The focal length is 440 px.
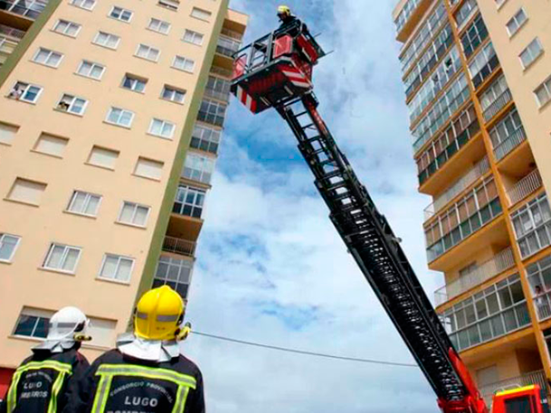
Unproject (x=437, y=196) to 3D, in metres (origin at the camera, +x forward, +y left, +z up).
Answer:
(27.54, -10.32, 0.63)

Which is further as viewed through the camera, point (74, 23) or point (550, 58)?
point (74, 23)

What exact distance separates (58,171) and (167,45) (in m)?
11.9

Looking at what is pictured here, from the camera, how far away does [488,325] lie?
19745 mm

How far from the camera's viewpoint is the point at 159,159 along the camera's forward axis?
23600mm

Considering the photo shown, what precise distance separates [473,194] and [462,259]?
3.65 meters

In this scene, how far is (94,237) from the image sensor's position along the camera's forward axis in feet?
66.8

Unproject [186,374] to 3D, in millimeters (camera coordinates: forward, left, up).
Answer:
(3200, 628, -1199)

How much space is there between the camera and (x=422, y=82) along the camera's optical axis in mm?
31357

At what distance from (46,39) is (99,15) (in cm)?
394

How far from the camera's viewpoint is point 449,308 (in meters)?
22.8

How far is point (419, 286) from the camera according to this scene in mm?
14337

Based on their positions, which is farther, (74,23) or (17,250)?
(74,23)

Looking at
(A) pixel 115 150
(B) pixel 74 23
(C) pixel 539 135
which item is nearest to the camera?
(C) pixel 539 135

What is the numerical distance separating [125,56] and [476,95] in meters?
21.0

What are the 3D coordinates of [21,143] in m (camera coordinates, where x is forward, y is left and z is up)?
(22.07, 12.15, 3.04)

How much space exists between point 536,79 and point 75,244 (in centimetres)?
2235

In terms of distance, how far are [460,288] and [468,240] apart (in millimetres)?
2749

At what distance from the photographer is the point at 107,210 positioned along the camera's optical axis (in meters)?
21.2

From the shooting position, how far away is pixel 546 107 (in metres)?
19.0

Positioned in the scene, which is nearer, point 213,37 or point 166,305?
point 166,305

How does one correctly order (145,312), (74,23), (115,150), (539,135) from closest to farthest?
(145,312)
(539,135)
(115,150)
(74,23)

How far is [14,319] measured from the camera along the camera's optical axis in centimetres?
1745
